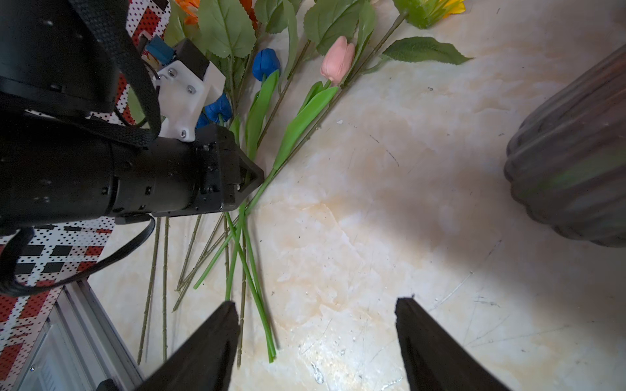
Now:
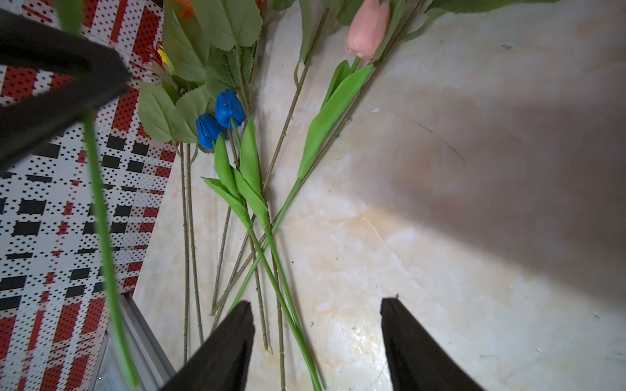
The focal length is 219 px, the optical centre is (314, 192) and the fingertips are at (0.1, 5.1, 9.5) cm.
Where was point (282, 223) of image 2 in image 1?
[255, 207]
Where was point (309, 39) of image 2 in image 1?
[293, 60]
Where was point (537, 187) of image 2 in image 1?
[441, 185]
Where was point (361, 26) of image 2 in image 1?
[333, 57]
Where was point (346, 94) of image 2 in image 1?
[317, 105]
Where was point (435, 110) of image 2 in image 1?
[381, 126]
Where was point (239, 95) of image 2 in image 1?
[228, 96]
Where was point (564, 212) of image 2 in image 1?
[457, 203]
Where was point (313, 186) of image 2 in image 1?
[285, 177]
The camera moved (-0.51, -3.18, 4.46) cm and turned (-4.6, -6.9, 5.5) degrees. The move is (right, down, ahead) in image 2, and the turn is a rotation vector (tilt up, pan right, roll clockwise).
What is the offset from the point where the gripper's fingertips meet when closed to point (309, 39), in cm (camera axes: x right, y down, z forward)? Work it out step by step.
Same point in image 1: (293, 60)
Lens distortion: small
Without the rotation = (293, 60) rotated by (4.6, 6.9, -5.5) degrees = (305, 37)
Shift in x = 305 - 309 = -4 px, too small to triangulate
Estimated depth: about 23.0 cm
Right of the camera: about -0.5 cm
Down from the camera: about -15.0 cm
Offset = (right, down, depth) - fingertips = (-0.5, -15.0, 23.0) - (0.1, 5.1, 9.5) = (-0.6, -20.1, 13.5) cm
Between the fingers? no
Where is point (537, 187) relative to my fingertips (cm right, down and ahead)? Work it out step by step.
Same point in image 1: (441, 185)
Lens distortion: small
Without the rotation = (441, 185) rotated by (4.6, 6.9, -5.5) degrees = (478, 151)
Shift in x = 478 - 537 = -59 px
Pixels from centre = 478 - 314 = 164 px
Depth = (focal length * move right - pixels from centre * move ahead) / shift = (219 * (-0.51) - 164 * 4.46) / (-59) = (-111.69 - 731.44) / (-59) = -843.13 / (-59) = 14.3 cm
Right of the camera = (x - centre x) * depth / focal length = (537 - 314) * 14.3 / 219 = 14.6 cm
Down from the camera = (y - centre y) * depth / focal length = (187 - 192) * 14.3 / 219 = -0.3 cm
Offset = (right, down, depth) - fingertips = (14.6, -0.3, 14.3) - (0.1, 5.1, 9.5) = (14.5, -5.4, 4.8) cm
Between the fingers? no
